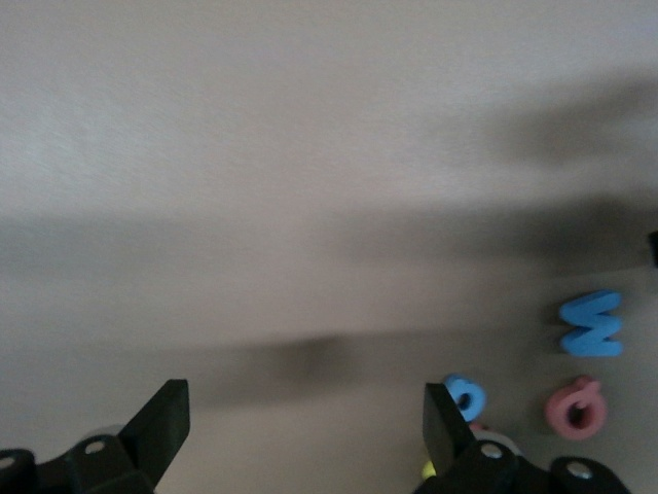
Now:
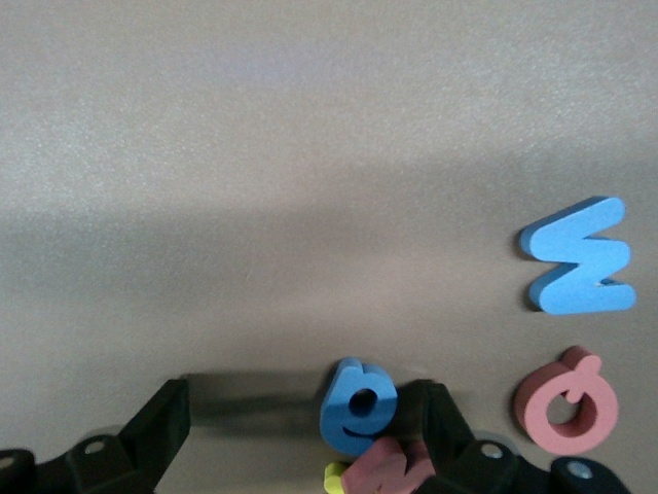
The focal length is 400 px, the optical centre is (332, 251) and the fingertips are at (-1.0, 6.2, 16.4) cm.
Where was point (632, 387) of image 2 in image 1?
[617, 402]
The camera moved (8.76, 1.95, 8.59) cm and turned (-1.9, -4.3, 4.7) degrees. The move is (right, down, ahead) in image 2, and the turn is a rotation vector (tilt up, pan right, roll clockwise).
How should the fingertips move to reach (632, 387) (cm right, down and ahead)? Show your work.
Match in image 1: (617, 402)
Lens distortion: small
With the camera's turn undone = (617, 402) rotated by (1.9, 4.3, -4.7) degrees = (673, 369)
Parallax in x = 673 - 632 = 41 px
Pixels from centre = 673 - 332 = 341 px
Depth = (focal length * move right - pixels from centre * move ahead) / parallax = (400 * 8.76 - 341 * 8.59) / 41 = (3504 - 2929.19) / 41 = 574.81 / 41 = 14.0 cm
Right of the camera: about 10.7 cm
Down from the camera: about 4.8 cm
From the fingertips = (right, down, depth) - fingertips = (10.7, 4.8, 14.0) - (-1.0, 6.2, 16.4) = (11.7, -1.4, -2.4) cm
Would closing now pinch that exact spot? no
